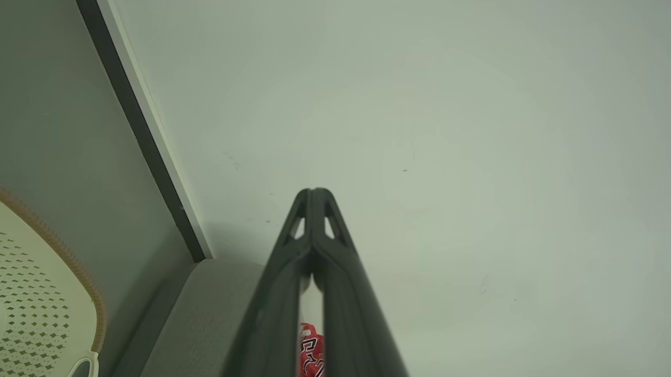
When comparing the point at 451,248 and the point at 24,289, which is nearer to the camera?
the point at 24,289

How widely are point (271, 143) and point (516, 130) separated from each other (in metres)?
0.51

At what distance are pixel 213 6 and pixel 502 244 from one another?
85.3cm

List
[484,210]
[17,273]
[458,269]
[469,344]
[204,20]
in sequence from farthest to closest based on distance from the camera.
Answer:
[469,344] > [458,269] > [484,210] > [204,20] > [17,273]

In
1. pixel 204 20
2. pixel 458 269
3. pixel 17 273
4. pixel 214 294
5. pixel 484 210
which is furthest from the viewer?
pixel 458 269

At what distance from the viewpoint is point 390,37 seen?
1.801 feet

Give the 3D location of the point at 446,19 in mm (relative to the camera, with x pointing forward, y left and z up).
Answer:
(535, -189, 288)

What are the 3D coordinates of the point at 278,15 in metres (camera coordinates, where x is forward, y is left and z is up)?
(0.520, 0.097, 0.296)

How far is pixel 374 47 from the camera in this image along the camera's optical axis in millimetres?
558

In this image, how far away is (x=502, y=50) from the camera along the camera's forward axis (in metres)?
0.57

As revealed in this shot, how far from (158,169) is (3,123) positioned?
307 millimetres

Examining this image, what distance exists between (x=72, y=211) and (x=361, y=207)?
58.6cm

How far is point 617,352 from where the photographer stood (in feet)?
3.52

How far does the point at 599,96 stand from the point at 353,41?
1.585ft

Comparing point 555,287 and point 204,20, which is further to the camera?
point 555,287

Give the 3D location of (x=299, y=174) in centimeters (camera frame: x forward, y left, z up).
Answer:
(70.6, 8.1, 3.2)

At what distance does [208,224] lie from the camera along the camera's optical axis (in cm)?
78.6

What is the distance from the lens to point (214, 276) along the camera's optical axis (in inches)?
27.47

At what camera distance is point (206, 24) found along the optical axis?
0.52m

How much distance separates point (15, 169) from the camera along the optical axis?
0.40 metres

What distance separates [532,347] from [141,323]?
124.3 cm

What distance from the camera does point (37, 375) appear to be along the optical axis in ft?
1.14

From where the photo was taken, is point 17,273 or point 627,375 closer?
point 17,273
